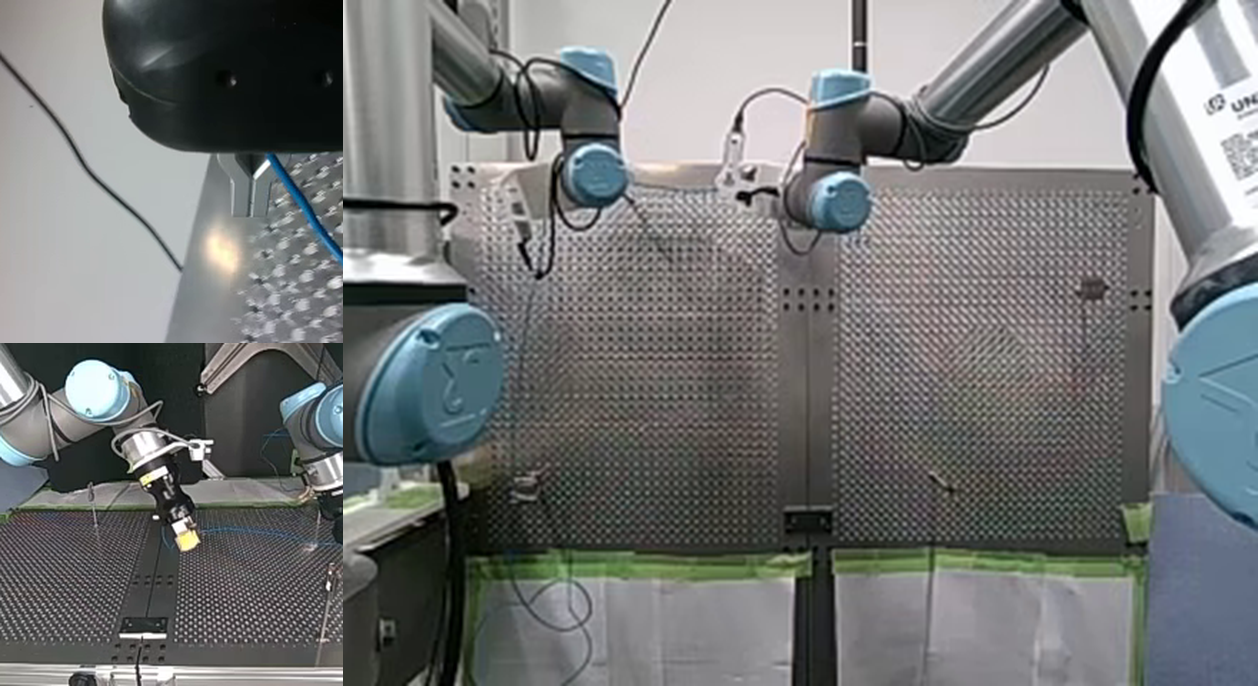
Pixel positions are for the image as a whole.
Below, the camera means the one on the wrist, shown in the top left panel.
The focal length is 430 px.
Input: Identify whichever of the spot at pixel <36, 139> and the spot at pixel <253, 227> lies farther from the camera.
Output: spot at pixel <36, 139>
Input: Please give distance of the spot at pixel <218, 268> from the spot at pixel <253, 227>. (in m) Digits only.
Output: 0.04
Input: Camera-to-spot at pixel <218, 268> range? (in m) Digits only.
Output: 0.32
